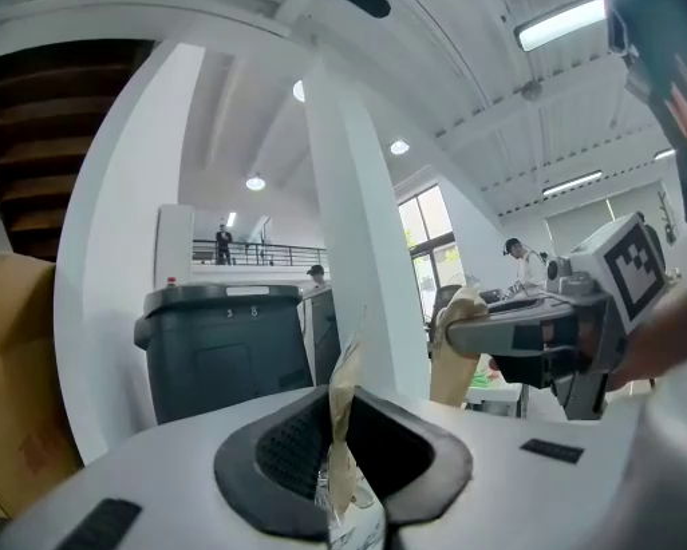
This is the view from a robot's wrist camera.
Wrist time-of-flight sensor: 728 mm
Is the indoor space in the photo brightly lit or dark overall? It is brightly lit overall, with ceiling lights and a tall window.
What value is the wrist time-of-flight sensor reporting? The wrist time-of-flight sensor is reporting 728 mm.
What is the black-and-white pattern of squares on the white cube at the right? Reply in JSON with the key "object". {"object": "fiducial marker"}
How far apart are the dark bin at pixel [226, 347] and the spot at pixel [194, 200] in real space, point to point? Best guess: 5.84 m.
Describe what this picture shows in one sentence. A wide-angle wrist view shows a gripper with black fingers around a thin, crinkled packet in a white, high-ceilinged room, with another gripper device on the right and people in the background.
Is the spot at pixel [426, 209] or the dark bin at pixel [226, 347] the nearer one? the dark bin at pixel [226, 347]
